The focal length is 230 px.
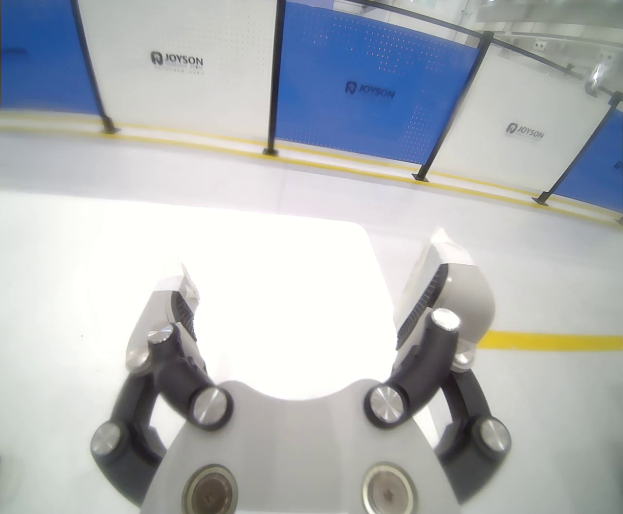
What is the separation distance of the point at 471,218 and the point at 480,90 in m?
1.024

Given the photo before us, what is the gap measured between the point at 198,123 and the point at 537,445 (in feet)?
9.568

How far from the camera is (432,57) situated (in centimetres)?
162.8

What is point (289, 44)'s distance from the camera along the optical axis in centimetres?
159.6

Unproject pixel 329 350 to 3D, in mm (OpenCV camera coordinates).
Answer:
(25, 122, 281)

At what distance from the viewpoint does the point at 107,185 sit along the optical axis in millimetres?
1520

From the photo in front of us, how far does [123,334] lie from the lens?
0.847ft

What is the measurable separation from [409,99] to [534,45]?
984mm

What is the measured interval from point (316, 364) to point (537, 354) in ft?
5.009

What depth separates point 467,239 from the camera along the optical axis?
1.700m

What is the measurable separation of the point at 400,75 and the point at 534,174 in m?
1.731

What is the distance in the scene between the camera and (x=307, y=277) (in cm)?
35.9

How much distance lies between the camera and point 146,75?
1.725 m

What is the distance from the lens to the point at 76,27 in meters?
1.458

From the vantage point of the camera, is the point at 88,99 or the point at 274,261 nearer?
the point at 274,261

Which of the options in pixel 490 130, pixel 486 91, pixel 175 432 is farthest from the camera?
pixel 490 130

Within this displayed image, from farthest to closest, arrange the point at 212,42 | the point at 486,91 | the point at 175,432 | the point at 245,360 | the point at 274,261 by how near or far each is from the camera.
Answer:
1. the point at 486,91
2. the point at 212,42
3. the point at 274,261
4. the point at 245,360
5. the point at 175,432

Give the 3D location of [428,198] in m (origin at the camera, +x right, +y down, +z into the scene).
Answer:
(1.056, -0.441, 2.027)

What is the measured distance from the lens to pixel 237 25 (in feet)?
4.980

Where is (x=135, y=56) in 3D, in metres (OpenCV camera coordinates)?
(-1.301, -1.451, 1.632)

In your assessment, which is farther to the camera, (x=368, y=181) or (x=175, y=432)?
(x=368, y=181)

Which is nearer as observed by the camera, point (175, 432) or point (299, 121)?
point (175, 432)

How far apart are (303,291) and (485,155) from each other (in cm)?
260.6
